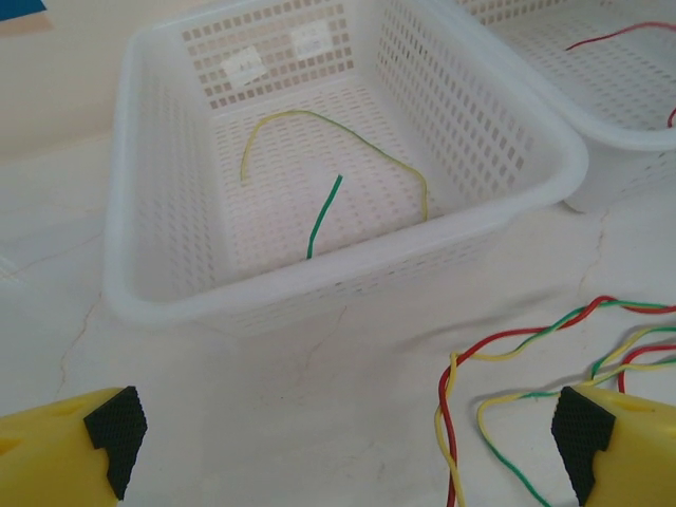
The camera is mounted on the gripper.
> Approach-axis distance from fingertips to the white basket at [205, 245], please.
21.6 cm
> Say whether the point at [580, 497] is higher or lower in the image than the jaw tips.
lower
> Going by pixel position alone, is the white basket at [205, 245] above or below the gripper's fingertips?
above
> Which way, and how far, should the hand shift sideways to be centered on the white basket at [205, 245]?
10.4 cm left
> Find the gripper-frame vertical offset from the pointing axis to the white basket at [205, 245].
5.9 cm down
